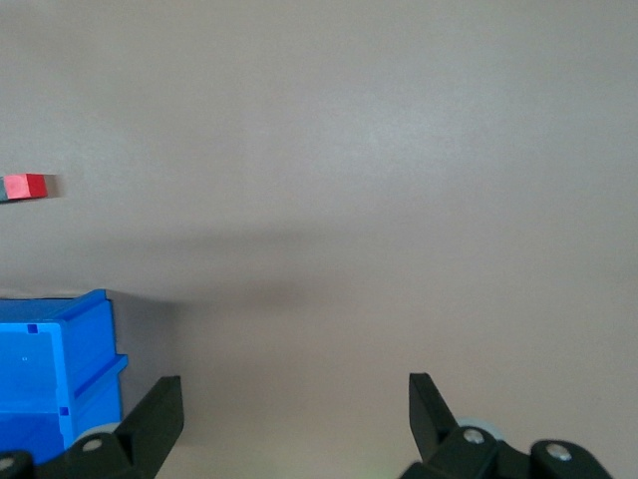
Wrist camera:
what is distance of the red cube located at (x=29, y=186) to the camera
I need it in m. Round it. 0.57 m.
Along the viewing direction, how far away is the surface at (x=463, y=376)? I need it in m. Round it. 0.64 m.
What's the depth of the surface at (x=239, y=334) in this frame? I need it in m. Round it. 0.64 m.
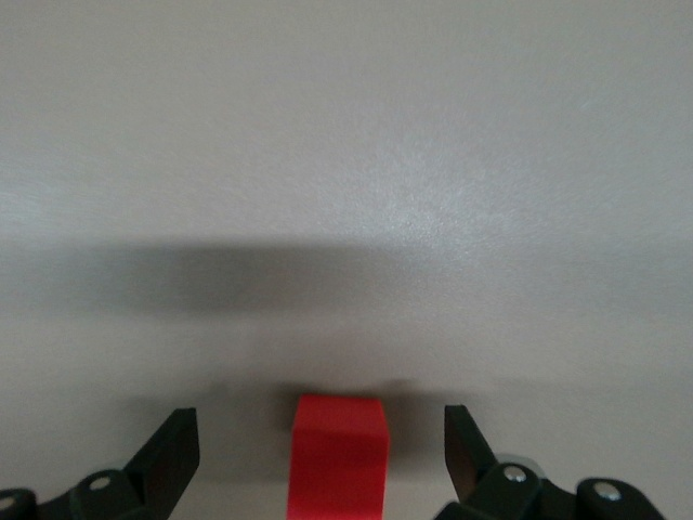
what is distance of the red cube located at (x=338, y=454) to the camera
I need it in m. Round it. 0.14 m.
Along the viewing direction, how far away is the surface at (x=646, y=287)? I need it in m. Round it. 0.17 m.
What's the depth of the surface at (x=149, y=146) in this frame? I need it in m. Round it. 0.16 m.
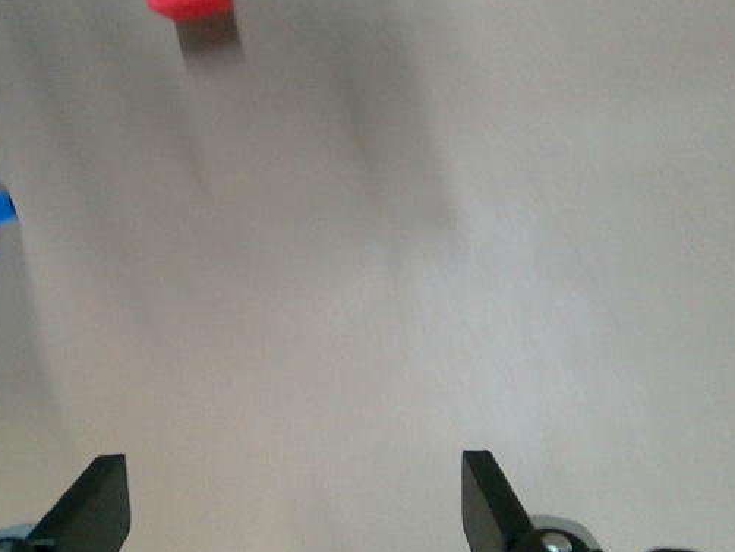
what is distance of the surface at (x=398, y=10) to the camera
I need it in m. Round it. 0.29 m.
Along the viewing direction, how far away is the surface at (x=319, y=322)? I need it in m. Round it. 0.34 m.
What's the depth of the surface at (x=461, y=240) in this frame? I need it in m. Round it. 0.32 m.
